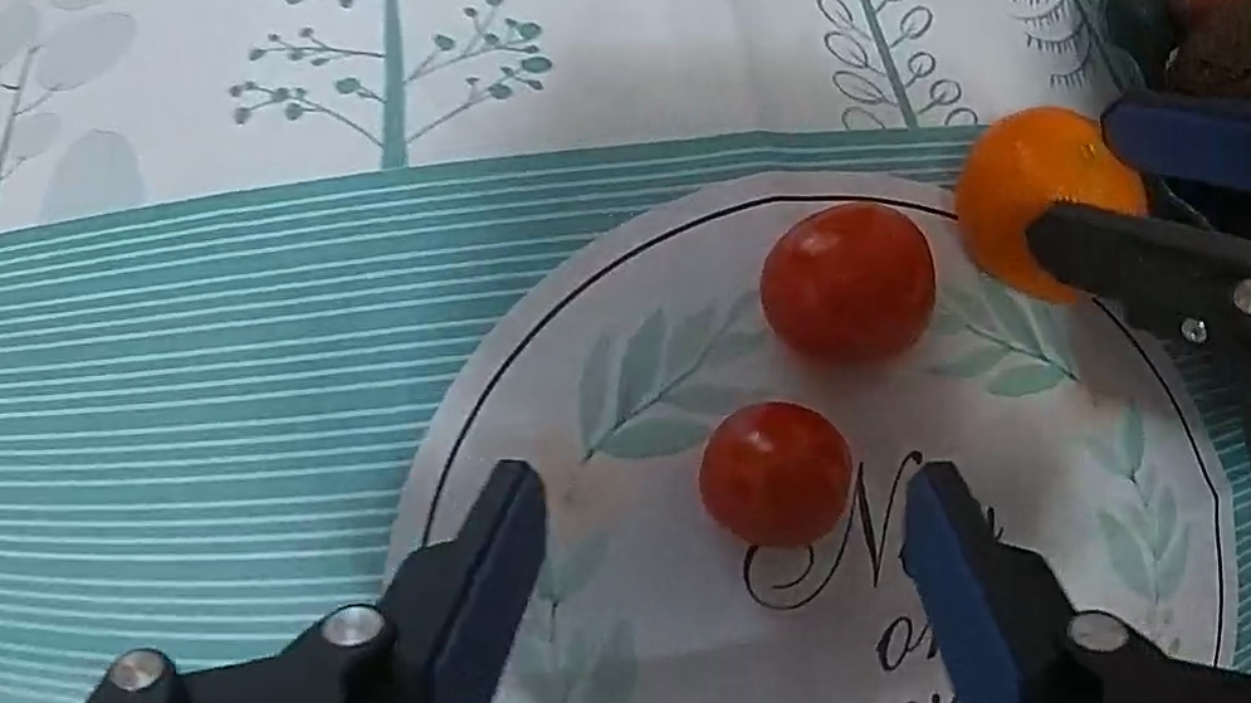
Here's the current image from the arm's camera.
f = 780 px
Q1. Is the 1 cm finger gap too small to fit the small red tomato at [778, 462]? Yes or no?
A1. Yes.

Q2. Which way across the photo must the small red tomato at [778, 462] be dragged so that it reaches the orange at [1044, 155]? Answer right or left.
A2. Right.

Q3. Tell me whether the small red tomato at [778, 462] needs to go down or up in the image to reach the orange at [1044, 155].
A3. Up.

